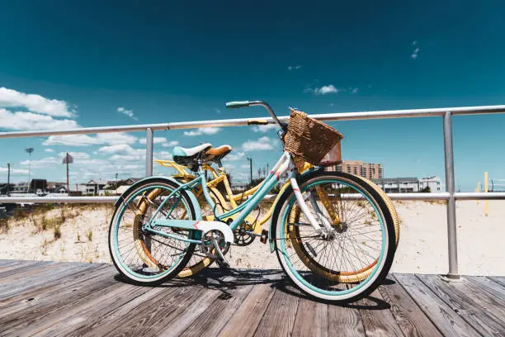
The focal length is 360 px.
1. how long is the teal bicycle at (297, 227) actually, not in the image
I need it in m. No need to be exact.
~1.7 m
2. If you measured straight from the bicycle fork at (304, 209) to the teal bicycle at (297, 227) with a ruler, what would you get (m)? No need to be exact.
~0.2 m
3. Does a 0.7 m opening suffice to grasp the wicker basket at (312, 140) across its width?
Yep
4. Depth of the teal bicycle at (297, 227) from the viewer (m)? No need to be exact.
~2.2 m
